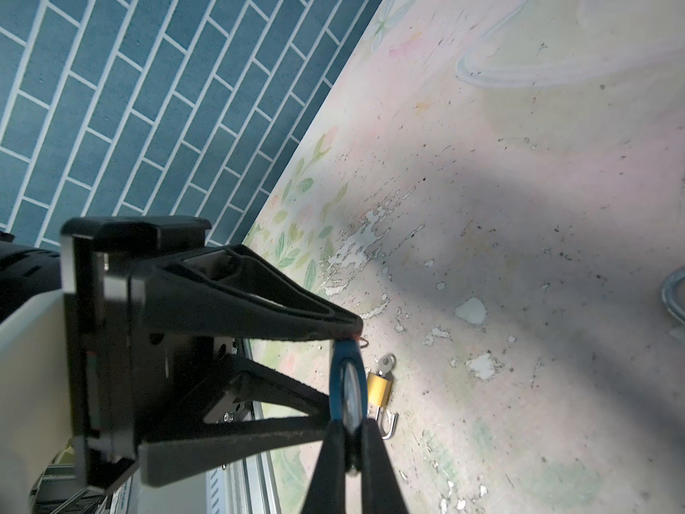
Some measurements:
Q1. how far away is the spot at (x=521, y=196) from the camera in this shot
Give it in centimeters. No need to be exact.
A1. It's about 20 cm away.

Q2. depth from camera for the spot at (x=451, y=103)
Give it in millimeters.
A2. Around 294 mm.

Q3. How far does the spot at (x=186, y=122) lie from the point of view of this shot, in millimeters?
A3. It's 550 mm away.

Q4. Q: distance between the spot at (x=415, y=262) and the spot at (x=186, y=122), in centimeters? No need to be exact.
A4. I'd say 52 cm.

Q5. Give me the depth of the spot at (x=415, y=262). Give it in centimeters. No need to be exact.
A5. Maybe 25 cm.

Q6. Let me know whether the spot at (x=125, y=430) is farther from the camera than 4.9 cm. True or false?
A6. true

